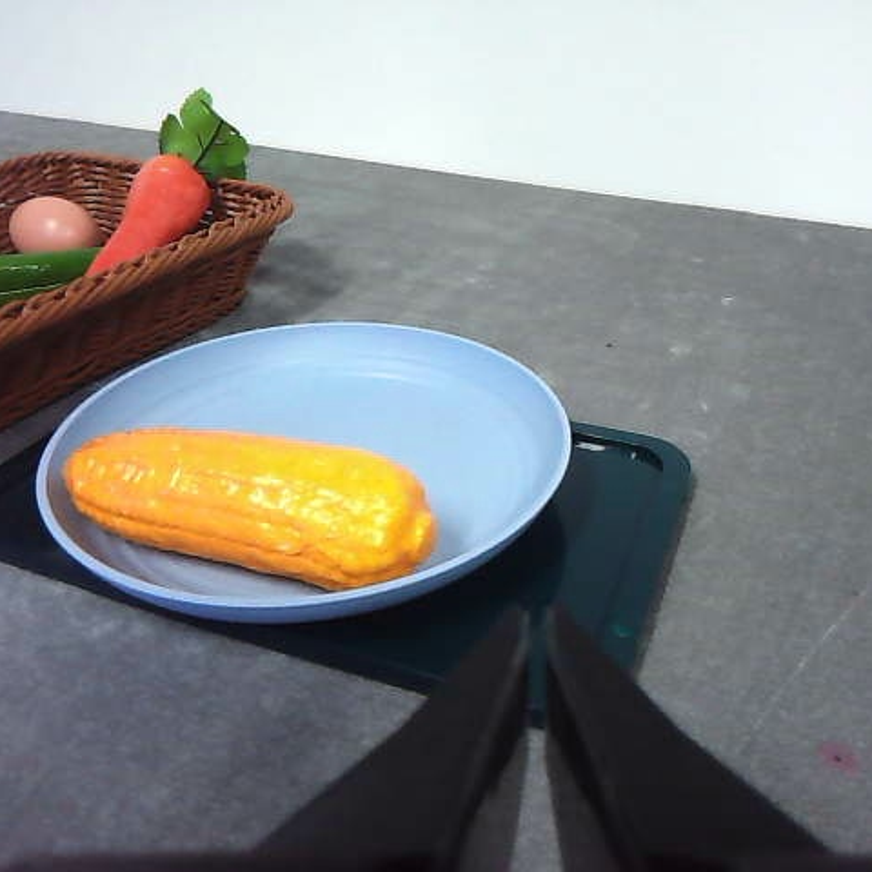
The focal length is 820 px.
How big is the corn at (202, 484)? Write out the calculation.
Real size ≈ 13.4 cm
Edges: (72, 453), (435, 540)
Size in pixels = √((435 - 72)² + (540 - 453)²) = 373 px
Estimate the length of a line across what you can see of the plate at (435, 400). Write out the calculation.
Real size ≈ 19.1 cm
Edges: (35, 489), (570, 456)
Size in pixels = √((570 - 35)² + (489 - 456)²) = 536 px
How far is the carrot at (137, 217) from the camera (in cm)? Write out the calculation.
Real size ≈ 11.4 cm
Edges: (87, 269), (227, 124)
Size in pixels = √((227 - 87)² + (269 - 124)²) = 202 px
Depth = focal length × real size / size in pixels = 820 × 11.4 / 202 = 46.3 cm
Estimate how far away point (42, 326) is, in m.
0.348
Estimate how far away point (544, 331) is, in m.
0.486
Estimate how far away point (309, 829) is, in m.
0.068
